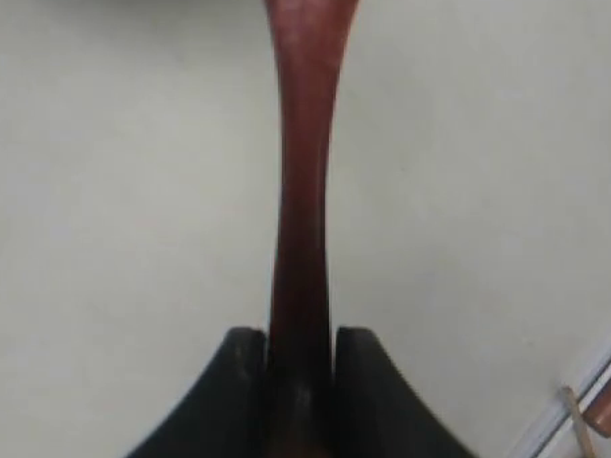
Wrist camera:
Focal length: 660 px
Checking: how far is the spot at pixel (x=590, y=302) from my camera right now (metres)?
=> 0.494
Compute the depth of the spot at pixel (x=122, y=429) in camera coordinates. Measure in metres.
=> 0.296
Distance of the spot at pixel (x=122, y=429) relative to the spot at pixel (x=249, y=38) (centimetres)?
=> 17.7
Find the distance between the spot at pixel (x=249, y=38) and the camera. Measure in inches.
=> 9.7
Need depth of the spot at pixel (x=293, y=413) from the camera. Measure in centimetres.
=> 10.6
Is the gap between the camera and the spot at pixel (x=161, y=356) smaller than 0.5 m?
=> Yes.
